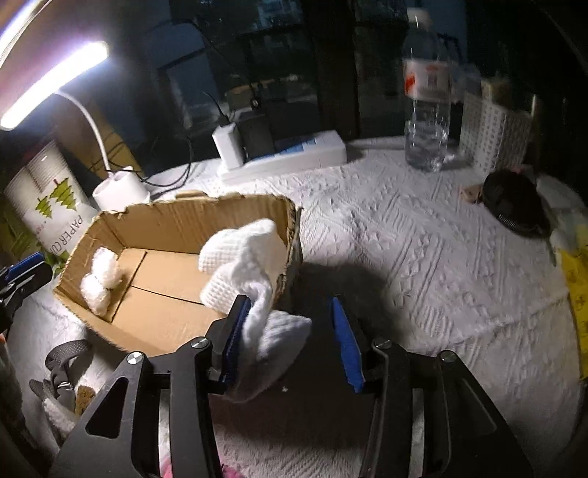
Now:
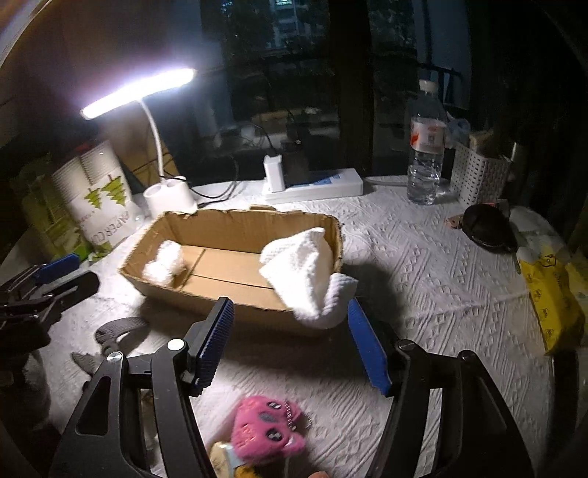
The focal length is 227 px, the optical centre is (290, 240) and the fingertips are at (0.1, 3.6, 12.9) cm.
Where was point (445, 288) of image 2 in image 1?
[466, 297]
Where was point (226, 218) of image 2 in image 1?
[155, 213]
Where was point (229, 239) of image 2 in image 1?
[166, 237]
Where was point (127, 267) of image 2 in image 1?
[62, 284]
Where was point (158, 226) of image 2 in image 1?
[94, 230]
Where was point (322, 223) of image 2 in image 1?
[271, 209]
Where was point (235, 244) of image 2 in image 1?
[174, 243]
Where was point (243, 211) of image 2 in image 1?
[170, 202]
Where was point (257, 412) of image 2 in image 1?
out of view
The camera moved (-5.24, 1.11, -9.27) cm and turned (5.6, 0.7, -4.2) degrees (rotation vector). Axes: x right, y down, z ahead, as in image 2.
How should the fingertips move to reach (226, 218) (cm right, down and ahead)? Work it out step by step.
Same point in image 1: (155, 213)
Lens distortion: too large to triangulate
Depth by eye ≈ 29.2 cm
Right of the camera ≈ -8.6 cm
Down from the camera ≈ -2.8 cm
From the fingertips = (right, down, depth) - fingertips = (-8.6, -2.8, 29.2) - (0.1, 3.6, 12.9) = (-8.7, -6.4, 16.3) cm
Between the fingers? no
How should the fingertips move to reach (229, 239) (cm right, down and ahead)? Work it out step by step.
Same point in image 1: (166, 237)
Lens distortion: too large to triangulate
Depth by eye ≈ 31.1 cm
Right of the camera ≈ -8.7 cm
Down from the camera ≈ -0.1 cm
From the fingertips = (right, down, depth) - fingertips = (-8.7, -0.1, 31.1) - (0.1, 3.6, 12.9) = (-8.8, -3.7, 18.2) cm
Between the fingers? no
